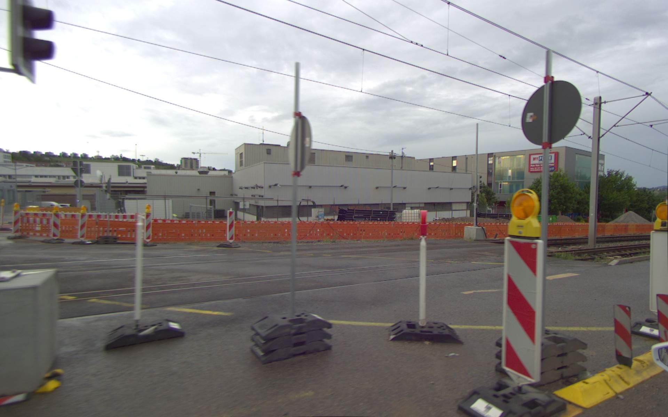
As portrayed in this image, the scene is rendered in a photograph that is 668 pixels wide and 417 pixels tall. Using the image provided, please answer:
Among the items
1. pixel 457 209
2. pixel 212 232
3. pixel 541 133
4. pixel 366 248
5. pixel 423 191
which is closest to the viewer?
pixel 541 133

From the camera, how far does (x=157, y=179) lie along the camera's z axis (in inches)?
1955

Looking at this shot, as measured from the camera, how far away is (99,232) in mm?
15337

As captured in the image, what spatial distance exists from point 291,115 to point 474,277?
5850 millimetres

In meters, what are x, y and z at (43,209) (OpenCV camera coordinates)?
(-13.10, -0.07, 15.29)

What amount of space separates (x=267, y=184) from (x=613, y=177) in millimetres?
83921

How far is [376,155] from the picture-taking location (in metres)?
62.6

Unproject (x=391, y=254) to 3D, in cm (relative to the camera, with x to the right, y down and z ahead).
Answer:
(171, 129, 1061)

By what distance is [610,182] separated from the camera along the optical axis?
7445 cm

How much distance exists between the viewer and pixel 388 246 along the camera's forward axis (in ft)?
42.8

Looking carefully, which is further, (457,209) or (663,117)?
(457,209)

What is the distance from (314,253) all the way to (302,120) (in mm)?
7429

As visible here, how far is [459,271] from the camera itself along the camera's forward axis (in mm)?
8285

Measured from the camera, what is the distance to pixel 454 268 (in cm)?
871

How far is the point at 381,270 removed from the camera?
815cm

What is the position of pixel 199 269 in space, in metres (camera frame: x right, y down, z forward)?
(-3.04, 1.25, 7.58)

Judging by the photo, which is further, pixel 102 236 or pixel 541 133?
pixel 102 236

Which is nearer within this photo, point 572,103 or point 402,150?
point 572,103

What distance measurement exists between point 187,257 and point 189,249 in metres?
1.51

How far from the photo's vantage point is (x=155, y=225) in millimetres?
16314

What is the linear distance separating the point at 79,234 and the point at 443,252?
49.8ft

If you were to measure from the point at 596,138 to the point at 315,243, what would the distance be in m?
16.1

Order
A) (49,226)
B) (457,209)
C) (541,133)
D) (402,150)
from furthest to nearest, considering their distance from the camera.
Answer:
(402,150)
(457,209)
(49,226)
(541,133)
